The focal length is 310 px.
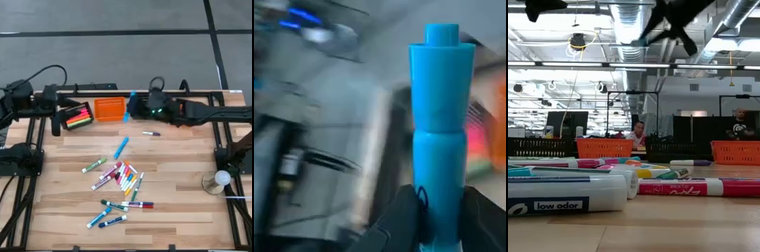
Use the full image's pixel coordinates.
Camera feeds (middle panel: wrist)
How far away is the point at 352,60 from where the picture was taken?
3.355 metres

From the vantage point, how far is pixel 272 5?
420.2 cm

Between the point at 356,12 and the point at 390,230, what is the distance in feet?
12.204

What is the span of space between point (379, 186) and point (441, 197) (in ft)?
1.821

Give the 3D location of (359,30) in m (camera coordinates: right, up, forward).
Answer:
(-0.214, 1.029, 3.474)

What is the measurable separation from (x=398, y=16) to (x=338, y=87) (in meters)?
1.041

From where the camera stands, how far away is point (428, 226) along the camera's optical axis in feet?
0.298

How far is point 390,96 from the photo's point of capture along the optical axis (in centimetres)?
68.5

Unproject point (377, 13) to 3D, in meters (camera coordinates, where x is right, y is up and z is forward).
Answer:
(-0.016, 1.130, 3.219)

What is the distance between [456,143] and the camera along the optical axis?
84mm

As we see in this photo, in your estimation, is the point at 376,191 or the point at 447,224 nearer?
the point at 447,224

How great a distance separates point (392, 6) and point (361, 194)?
262.5 cm

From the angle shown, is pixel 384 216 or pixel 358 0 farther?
pixel 358 0

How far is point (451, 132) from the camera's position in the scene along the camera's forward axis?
0.276ft

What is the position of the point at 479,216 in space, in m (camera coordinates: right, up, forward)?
(0.026, -0.024, 0.078)

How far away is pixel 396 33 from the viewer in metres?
2.736

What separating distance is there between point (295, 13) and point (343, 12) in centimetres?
57.3

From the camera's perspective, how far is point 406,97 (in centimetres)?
64.0

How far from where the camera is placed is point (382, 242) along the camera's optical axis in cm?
6.6

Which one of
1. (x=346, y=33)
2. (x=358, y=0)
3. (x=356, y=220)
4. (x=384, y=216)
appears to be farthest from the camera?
(x=358, y=0)

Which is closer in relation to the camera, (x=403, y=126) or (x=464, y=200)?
(x=464, y=200)

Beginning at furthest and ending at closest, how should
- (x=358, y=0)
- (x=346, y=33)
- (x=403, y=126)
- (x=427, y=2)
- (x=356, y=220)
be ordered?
(x=358, y=0), (x=346, y=33), (x=427, y=2), (x=356, y=220), (x=403, y=126)

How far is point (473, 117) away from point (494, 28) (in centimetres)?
151.1
